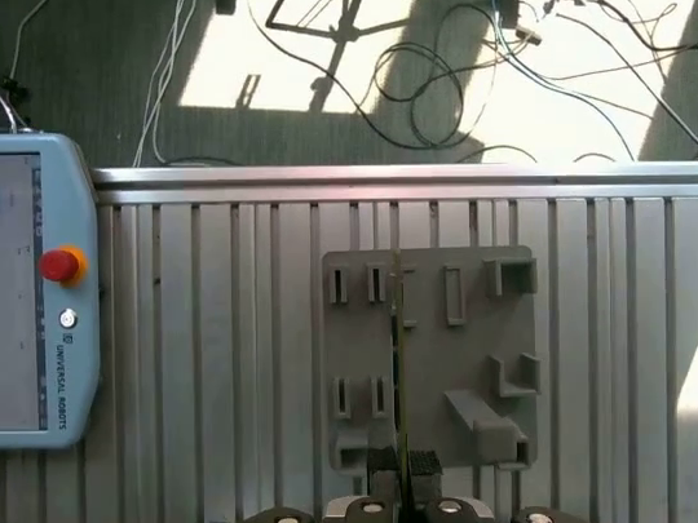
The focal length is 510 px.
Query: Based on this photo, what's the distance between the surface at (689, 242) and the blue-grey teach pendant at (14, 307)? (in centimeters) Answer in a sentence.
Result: The straight-line distance between the surface at (689, 242) and the blue-grey teach pendant at (14, 307) is 65.7 cm.
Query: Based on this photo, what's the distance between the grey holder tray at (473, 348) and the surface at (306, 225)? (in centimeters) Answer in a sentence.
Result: The straight-line distance between the grey holder tray at (473, 348) and the surface at (306, 225) is 20.4 cm.
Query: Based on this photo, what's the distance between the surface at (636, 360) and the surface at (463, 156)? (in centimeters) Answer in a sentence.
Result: The straight-line distance between the surface at (636, 360) and the surface at (463, 156) is 94.8 cm.
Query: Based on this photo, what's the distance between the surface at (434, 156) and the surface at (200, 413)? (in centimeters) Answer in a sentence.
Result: The straight-line distance between the surface at (434, 156) and the surface at (200, 413) is 103.1 cm.
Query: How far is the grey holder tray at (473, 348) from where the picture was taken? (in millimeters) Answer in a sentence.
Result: The camera is separated from the grey holder tray at (473, 348) by 494 mm.
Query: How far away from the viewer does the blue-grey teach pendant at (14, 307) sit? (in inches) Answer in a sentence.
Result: The camera sees the blue-grey teach pendant at (14, 307) at a depth of 19.0 in.
